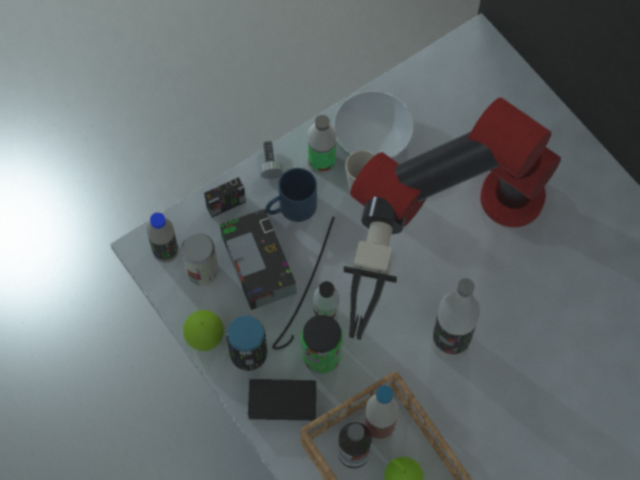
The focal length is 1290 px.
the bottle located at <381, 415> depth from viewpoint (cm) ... 235
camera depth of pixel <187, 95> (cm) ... 360
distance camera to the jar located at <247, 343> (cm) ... 245
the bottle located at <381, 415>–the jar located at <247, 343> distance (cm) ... 29
